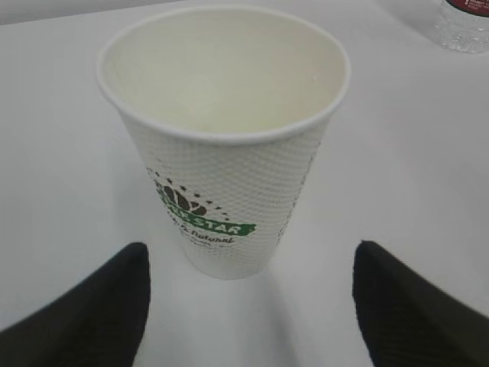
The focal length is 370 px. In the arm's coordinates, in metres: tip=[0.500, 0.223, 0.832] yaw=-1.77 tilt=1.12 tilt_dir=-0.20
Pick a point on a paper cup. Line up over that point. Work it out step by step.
Paper cup: at (227, 144)
Where the gripper would land: (246, 355)
Offset right in the image ≈ -0.008 m
Offset up in the image ≈ 0.022 m
Image right, in the arm's axes = (cos(yaw), sin(yaw)) = (cos(-1.77), sin(-1.77)) = (-0.198, -0.980)
Image up, in the arm's axes = (-sin(yaw), cos(yaw)) = (0.980, -0.198)
Move = offset right × image right + offset up × image up = -0.008 × (-0.198, -0.980) + 0.022 × (0.980, -0.198) = (0.023, 0.003) m
Goal = tip + move = (0.500, 0.223) + (0.023, 0.003) = (0.523, 0.226) m
Length of the move = √(0.023² + 0.003²) = 0.023 m
Lined up to begin with (within 0.02 m)? 0.023 ≥ 0.02, so no
